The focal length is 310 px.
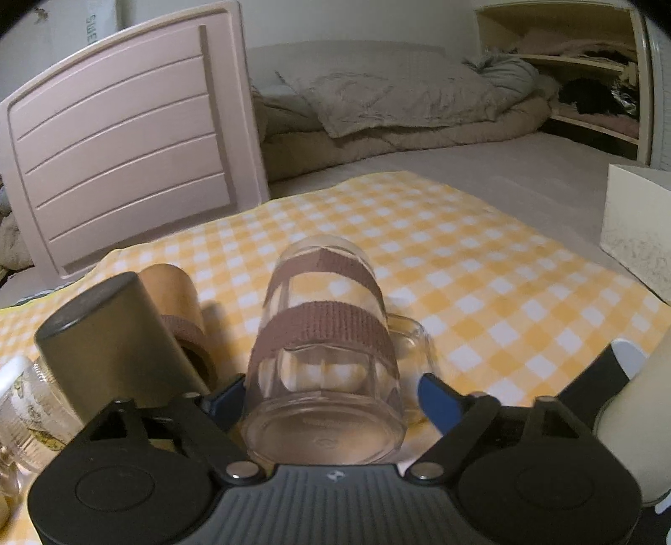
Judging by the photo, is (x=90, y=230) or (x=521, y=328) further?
(x=90, y=230)

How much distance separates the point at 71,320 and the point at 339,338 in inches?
4.24

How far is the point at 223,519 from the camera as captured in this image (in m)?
0.04

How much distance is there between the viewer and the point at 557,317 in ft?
0.67

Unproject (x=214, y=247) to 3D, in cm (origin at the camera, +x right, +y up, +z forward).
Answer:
(-15.3, 7.3, 37.4)

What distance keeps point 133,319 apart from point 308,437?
8.2cm

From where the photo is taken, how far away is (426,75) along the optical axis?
74.2 centimetres

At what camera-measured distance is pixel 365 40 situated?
2.812ft

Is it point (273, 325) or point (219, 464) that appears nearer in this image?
point (219, 464)

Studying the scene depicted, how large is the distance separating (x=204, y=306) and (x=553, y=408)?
290 mm

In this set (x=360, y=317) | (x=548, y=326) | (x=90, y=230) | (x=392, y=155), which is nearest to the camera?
(x=360, y=317)

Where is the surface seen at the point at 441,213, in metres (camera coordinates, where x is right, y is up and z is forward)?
(0.137, 0.119, 0.375)

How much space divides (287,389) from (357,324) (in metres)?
0.04

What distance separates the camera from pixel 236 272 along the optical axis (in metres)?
0.33

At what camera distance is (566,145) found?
2.496 ft

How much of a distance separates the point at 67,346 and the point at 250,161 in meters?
0.49

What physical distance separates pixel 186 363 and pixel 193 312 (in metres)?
0.09

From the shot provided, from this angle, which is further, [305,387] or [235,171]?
[235,171]

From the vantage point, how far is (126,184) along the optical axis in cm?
42.4

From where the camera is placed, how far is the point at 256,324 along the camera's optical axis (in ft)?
0.84

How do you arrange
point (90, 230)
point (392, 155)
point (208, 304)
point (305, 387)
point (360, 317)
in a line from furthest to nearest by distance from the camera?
point (392, 155), point (90, 230), point (208, 304), point (360, 317), point (305, 387)

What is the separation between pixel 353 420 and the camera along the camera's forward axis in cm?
10.8

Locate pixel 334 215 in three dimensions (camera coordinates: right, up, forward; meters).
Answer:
(-0.001, 0.117, 0.397)
